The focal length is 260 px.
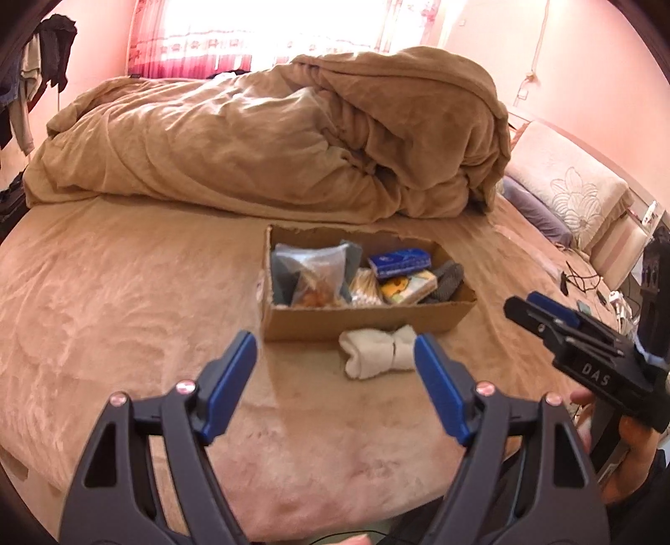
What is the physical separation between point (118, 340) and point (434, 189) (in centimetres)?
61.3

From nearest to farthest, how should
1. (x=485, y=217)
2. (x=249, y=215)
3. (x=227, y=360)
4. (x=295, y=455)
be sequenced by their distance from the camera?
1. (x=227, y=360)
2. (x=295, y=455)
3. (x=249, y=215)
4. (x=485, y=217)

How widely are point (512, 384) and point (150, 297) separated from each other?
495 millimetres

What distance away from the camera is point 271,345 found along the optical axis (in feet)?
0.836

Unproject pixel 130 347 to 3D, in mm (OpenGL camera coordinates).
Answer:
(-214, -80, -199)

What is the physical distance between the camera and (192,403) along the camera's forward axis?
69 mm

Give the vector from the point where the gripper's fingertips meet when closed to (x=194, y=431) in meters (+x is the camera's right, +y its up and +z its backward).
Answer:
(-0.041, -0.013, 0.073)

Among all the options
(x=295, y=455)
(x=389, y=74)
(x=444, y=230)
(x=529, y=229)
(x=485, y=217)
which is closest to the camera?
(x=295, y=455)

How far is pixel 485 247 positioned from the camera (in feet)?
1.847

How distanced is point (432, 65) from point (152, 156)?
0.478 m

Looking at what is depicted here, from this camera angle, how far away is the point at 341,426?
213 mm

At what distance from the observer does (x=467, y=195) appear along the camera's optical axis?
60.7 centimetres

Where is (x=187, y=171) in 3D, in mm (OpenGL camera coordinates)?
(-245, 169, -360)

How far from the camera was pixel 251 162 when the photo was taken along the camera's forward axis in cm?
36.5

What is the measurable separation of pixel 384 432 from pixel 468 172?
58.7 cm

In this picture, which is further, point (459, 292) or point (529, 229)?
point (529, 229)

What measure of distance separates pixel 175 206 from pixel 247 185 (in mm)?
145

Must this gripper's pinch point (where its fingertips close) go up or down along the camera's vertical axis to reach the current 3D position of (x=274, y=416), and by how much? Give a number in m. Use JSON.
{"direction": "down", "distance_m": 0.097}

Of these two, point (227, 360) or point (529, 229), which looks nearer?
point (227, 360)

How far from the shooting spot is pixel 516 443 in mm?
221

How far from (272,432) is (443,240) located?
48.9cm

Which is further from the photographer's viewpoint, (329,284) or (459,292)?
(459,292)

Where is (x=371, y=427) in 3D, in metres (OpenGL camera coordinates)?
(0.037, -0.154, -0.218)

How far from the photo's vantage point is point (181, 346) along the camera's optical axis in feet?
0.726

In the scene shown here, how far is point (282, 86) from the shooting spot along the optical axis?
471mm

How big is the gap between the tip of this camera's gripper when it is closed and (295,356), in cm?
14.0

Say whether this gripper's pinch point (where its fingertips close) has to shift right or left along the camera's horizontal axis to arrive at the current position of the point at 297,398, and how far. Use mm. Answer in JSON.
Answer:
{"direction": "left", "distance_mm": 33}
